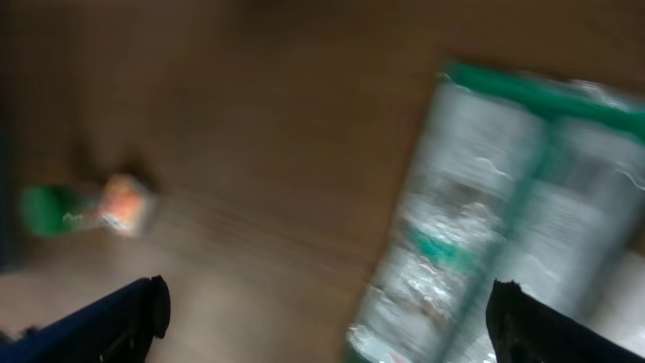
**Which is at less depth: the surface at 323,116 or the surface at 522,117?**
the surface at 522,117

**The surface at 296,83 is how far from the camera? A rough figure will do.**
33 cm

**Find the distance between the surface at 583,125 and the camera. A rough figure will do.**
22 cm

